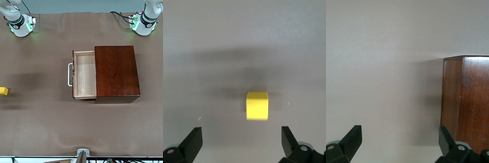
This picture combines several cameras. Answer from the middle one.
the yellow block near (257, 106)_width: 0.050m.
